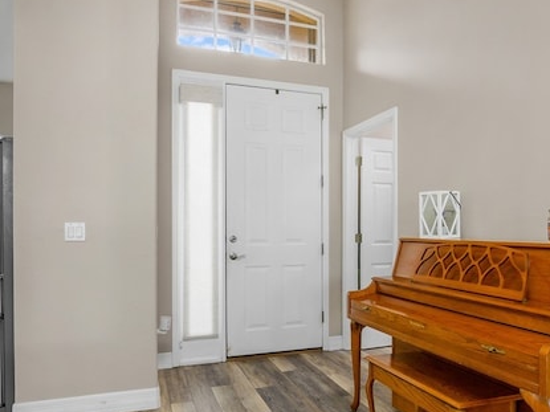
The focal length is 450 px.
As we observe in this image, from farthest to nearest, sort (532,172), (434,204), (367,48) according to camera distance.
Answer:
(367,48) > (434,204) > (532,172)

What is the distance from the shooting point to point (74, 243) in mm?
2942

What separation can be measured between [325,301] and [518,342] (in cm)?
276

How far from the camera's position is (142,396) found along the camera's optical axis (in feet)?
9.68

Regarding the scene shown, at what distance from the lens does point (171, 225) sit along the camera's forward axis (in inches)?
153

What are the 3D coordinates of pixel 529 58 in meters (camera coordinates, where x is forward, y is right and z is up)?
(2.22, 1.30, 0.75)

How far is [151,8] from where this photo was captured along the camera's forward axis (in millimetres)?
3108

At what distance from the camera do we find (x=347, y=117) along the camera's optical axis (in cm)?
429

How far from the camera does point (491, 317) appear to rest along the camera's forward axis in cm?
184

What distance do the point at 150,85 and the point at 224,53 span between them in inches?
48.6

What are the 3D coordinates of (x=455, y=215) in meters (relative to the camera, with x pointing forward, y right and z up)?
(2.66, 1.11, -0.06)

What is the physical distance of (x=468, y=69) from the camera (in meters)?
2.65

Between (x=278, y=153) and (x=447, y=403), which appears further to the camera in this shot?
(x=278, y=153)

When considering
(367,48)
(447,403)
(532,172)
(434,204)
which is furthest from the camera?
(367,48)

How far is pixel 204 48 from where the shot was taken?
13.4 feet

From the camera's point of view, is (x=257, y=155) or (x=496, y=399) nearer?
(x=496, y=399)

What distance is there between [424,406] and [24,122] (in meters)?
2.76

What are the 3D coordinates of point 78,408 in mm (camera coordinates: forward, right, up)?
(2861, -1216, -1270)

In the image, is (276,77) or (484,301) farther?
(276,77)

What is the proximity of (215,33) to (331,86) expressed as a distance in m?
1.16

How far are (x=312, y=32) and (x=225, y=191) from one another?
71.9 inches

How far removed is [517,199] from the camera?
2.25 m

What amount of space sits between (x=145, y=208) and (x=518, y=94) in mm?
2339
